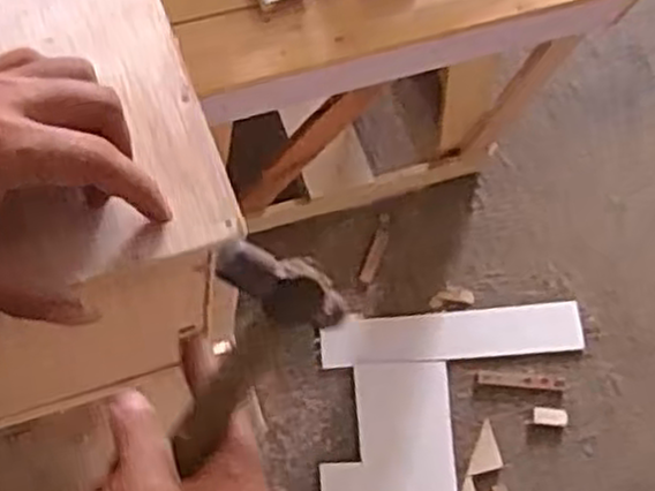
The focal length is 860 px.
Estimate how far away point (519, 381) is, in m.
1.530
